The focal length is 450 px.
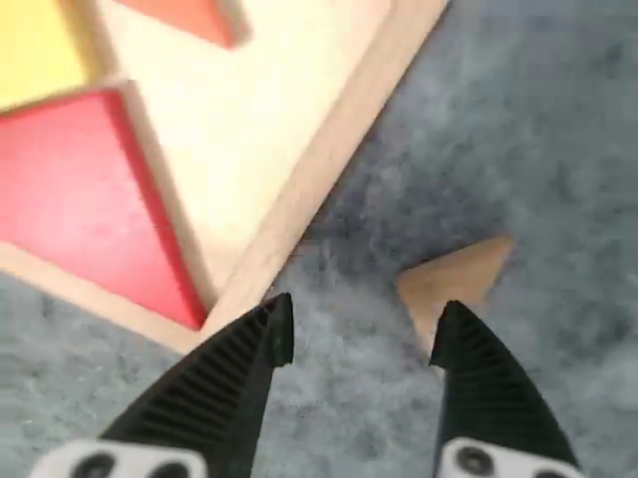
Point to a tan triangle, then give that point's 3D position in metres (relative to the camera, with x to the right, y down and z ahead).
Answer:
[454, 280], at (0.034, 0.011, 0.124)

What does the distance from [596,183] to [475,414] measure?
7.6 cm

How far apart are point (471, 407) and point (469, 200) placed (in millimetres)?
59

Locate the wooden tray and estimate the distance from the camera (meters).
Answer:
[329,149], 0.116 meters

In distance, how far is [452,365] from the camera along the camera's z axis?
0.320 feet

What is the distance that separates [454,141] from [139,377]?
120 mm

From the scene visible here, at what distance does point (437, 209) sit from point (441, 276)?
0.061 feet

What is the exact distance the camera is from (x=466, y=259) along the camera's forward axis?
0.125 meters

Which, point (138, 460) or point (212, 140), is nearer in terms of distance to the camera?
point (138, 460)

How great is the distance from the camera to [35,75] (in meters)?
0.105

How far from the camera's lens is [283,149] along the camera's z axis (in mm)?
117

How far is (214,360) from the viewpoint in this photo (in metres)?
0.097

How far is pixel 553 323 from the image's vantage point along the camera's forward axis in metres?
0.137

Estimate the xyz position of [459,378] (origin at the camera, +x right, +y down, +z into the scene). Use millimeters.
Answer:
(27, 29, 93)

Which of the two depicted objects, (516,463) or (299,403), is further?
(299,403)

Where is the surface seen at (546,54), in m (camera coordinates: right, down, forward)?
(0.053, -0.046, 0.111)

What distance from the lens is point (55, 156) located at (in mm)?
111

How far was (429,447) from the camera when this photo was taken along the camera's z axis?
15.4cm

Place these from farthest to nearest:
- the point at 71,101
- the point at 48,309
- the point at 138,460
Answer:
1. the point at 48,309
2. the point at 71,101
3. the point at 138,460
